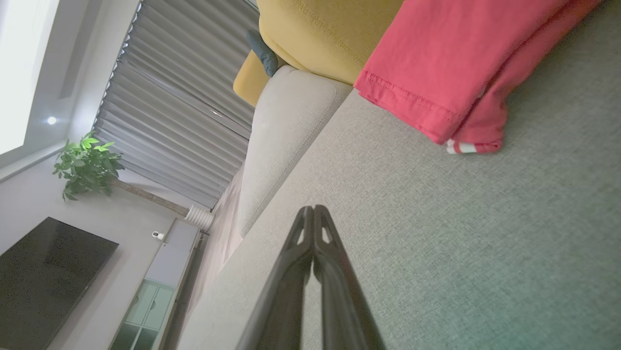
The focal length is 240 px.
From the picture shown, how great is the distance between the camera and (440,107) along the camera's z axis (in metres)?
0.16

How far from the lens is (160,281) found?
94.45 inches

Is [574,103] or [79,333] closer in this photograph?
[574,103]

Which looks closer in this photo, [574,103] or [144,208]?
[574,103]

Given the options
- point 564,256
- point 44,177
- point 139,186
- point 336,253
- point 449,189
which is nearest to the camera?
point 336,253

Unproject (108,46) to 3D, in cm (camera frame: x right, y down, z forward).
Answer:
(-266.2, -193.8, 301.7)

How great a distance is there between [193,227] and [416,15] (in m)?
3.57

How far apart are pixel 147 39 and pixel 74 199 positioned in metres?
2.26

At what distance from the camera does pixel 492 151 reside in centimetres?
14.4

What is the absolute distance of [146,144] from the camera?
12.211 feet

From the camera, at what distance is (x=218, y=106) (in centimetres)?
361.1

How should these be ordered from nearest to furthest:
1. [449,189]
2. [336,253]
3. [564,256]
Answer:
[336,253], [564,256], [449,189]

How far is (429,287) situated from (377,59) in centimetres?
19.2

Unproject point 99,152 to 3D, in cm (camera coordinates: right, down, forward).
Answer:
(-274.7, -54.1, 302.6)

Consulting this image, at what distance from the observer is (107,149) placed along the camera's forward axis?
10.167ft

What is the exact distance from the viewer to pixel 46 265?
208.8cm

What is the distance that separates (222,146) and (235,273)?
382.9 cm

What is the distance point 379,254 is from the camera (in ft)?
0.59

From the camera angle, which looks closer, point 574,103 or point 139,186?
point 574,103

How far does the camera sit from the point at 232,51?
10.807ft

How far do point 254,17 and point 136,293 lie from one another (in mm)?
3480

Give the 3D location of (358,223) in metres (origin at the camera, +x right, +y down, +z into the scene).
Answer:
(0.042, 0.026, 0.212)

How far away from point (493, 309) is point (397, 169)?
0.12 metres
